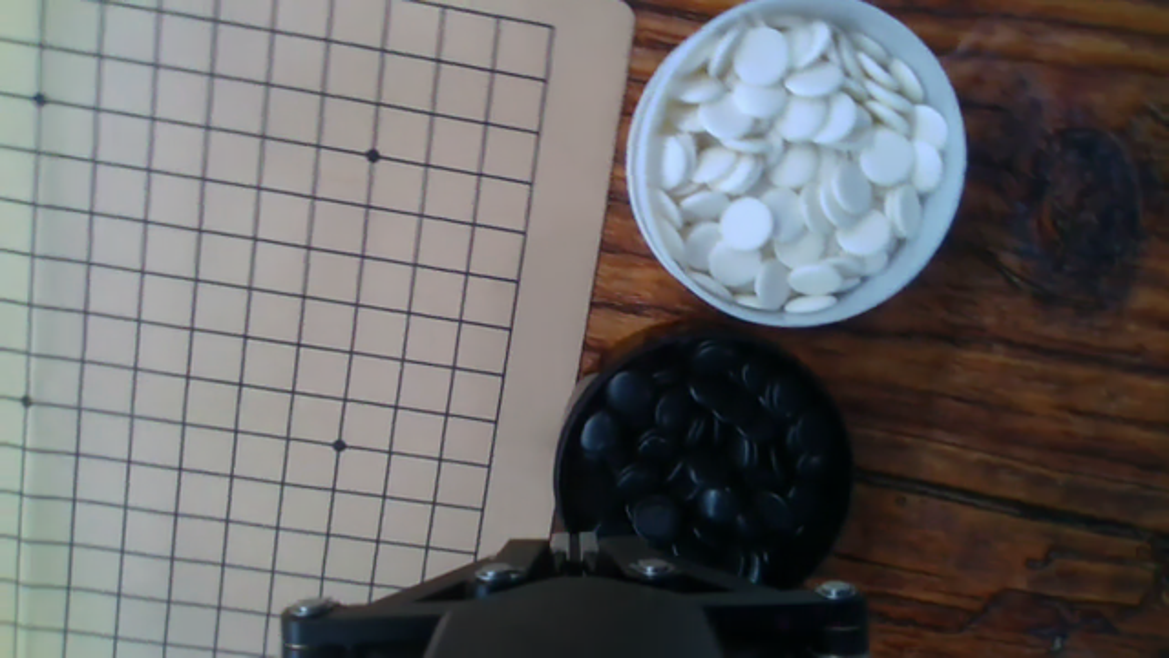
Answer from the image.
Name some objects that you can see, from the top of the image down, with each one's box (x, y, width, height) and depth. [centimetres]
1. white bowl: [627, 0, 339, 327]; 33.1 cm
2. beige go board: [0, 0, 632, 658]; 37.2 cm
3. black bowl: [553, 329, 300, 260]; 35.6 cm
4. black go stone: [690, 340, 52, 37]; 34.0 cm
5. black go stone: [740, 360, 33, 37]; 34.6 cm
6. black go stone: [605, 371, 51, 53]; 34.3 cm
7. black go stone: [762, 377, 47, 42]; 34.5 cm
8. black go stone: [656, 387, 40, 46]; 34.8 cm
9. black go stone: [579, 411, 42, 44]; 34.7 cm
10. black go stone: [685, 413, 31, 35]; 35.3 cm
11. black go stone: [636, 430, 42, 32]; 35.3 cm
12. black go stone: [727, 435, 33, 37]; 35.6 cm
13. black go stone: [616, 462, 45, 39]; 35.6 cm
14. black go stone: [698, 488, 42, 38]; 36.4 cm
15. black go stone: [753, 492, 43, 42]; 36.3 cm
16. black go stone: [630, 495, 51, 48]; 36.0 cm
17. black go stone: [595, 514, 39, 23]; 36.0 cm

